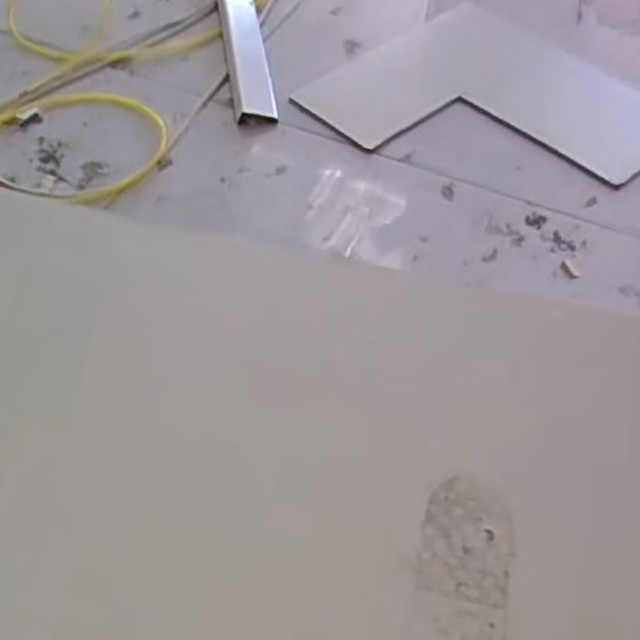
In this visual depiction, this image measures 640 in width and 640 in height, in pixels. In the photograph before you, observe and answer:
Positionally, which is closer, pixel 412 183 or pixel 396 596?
pixel 396 596

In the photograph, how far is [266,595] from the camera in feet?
1.927

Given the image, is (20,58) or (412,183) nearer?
(412,183)

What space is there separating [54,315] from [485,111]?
79.3 cm

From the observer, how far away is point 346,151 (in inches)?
48.53

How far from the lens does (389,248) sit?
46.16 inches

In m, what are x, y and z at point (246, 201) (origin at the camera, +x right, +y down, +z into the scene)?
(-0.107, -0.174, 1.180)

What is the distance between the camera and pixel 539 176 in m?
1.234

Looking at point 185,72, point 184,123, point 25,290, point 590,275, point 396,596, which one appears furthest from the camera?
point 185,72

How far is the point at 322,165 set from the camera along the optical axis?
1210 millimetres

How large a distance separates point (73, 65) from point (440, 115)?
65.0 cm

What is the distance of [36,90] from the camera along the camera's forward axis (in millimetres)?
1324

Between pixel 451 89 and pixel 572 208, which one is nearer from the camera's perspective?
pixel 572 208

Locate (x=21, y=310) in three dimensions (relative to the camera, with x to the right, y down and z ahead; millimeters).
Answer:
(-360, -12, 969)

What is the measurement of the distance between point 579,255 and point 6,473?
840 mm

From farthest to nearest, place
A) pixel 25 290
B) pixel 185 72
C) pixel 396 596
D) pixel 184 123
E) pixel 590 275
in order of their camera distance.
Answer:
pixel 185 72
pixel 184 123
pixel 590 275
pixel 25 290
pixel 396 596

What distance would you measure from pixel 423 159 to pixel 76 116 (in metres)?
0.557

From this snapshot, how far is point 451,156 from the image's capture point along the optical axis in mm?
1252

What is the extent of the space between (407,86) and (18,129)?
65.9 centimetres

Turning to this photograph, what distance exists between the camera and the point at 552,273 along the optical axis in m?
1.136

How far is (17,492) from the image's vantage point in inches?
41.87

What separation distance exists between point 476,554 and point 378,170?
0.735 metres

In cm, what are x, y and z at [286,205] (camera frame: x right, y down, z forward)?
(-4.8, -16.8, 118.0)
